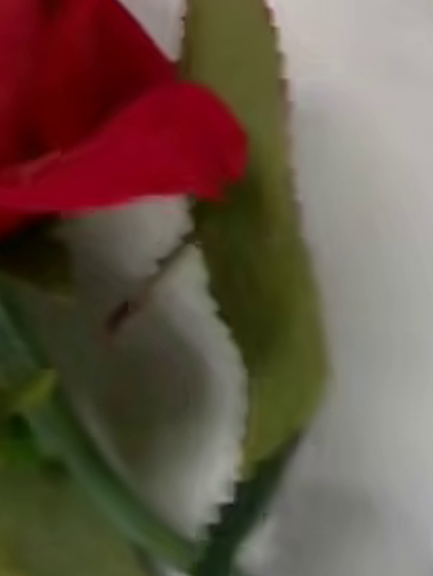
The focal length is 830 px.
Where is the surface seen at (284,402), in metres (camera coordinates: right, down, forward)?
(0.007, 0.012, 0.091)

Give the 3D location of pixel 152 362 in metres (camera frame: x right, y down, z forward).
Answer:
(-0.009, 0.010, 0.116)

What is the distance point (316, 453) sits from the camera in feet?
0.38

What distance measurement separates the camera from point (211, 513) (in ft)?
0.38

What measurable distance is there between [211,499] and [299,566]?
0.01m

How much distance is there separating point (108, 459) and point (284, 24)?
0.07 m

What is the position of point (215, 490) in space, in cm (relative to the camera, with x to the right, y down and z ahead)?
(0.0, 2.7, 11.5)

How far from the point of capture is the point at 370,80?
120mm

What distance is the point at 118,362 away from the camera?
0.380 feet

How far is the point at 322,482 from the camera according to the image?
4.53 inches

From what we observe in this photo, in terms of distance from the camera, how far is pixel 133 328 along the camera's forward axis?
11.6 cm

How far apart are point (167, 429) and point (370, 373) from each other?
29mm

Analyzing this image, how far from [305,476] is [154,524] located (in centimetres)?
2.1

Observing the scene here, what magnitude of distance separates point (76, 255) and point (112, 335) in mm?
12

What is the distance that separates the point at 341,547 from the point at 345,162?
0.170 ft

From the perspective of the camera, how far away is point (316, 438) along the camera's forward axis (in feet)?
0.38

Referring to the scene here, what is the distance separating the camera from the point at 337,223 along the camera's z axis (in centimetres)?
11.8

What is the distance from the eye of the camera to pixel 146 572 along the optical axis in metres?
0.11
